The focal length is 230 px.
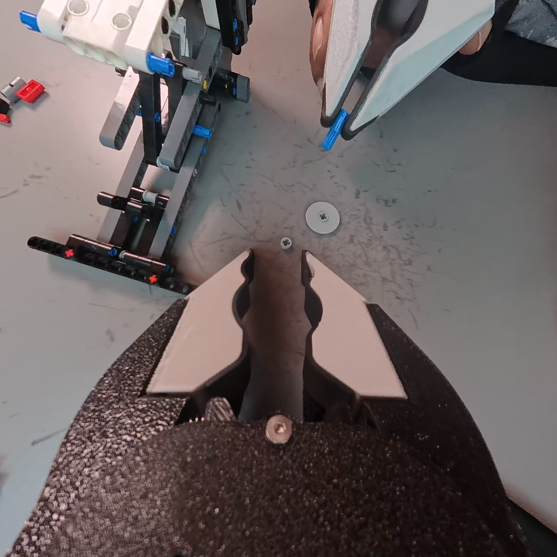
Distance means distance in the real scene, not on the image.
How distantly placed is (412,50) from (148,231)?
0.151 m

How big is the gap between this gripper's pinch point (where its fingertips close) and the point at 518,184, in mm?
200

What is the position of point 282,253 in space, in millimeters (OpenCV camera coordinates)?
(3, -17, 157)

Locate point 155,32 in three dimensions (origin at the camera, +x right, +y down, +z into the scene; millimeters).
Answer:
(-46, -91, 87)

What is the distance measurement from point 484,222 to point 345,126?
147 millimetres

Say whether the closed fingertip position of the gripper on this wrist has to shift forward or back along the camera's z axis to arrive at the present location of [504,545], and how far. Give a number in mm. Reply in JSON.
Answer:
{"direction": "back", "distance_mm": 112}

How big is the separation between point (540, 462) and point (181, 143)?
0.908ft

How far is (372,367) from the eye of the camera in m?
0.069

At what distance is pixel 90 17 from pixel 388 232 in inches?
7.04

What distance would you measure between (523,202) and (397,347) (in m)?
0.200

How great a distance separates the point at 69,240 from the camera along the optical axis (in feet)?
0.430

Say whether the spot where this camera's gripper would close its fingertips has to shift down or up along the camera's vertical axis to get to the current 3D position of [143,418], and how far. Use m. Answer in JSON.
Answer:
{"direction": "down", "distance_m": 0.049}

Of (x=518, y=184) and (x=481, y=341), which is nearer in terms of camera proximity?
(x=481, y=341)

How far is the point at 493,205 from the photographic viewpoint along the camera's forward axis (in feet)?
0.582

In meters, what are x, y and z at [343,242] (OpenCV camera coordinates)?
(0.045, -0.025, 0.162)

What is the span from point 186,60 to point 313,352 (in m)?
0.166

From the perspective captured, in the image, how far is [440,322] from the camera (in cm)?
15.4

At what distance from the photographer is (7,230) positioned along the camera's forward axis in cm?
14.5

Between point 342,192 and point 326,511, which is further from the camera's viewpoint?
point 342,192

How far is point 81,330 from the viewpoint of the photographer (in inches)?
5.35

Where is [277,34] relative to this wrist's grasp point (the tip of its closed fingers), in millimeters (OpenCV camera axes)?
(-1, -193, 46)

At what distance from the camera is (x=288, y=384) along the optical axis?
5.47 inches

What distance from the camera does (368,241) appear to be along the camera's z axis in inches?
6.44

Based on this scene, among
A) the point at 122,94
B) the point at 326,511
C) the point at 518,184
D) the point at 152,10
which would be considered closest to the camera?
the point at 326,511

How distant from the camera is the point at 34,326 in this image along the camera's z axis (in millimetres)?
134

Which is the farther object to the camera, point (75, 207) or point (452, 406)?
point (75, 207)

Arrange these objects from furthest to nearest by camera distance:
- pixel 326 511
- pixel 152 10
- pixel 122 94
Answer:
pixel 122 94, pixel 152 10, pixel 326 511
